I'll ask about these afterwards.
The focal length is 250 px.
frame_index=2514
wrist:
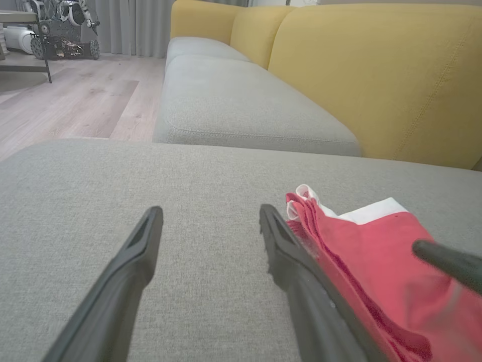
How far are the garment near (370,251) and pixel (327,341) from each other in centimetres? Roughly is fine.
18 cm.
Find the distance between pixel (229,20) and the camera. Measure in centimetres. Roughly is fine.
248 cm.
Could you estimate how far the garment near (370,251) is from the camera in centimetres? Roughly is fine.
21 cm.
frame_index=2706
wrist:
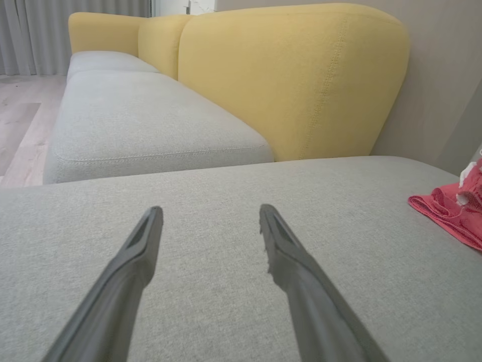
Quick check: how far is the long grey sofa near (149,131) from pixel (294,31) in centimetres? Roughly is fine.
46 cm.
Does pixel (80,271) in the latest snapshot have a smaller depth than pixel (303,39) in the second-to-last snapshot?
Yes.
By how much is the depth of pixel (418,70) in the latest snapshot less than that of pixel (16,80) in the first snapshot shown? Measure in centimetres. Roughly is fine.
94 cm.
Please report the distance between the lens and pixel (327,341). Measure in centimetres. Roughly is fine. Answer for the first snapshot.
6 cm.
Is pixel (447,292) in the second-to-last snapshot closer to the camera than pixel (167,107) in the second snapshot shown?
Yes.
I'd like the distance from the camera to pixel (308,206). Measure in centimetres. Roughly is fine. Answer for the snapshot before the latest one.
21 cm.
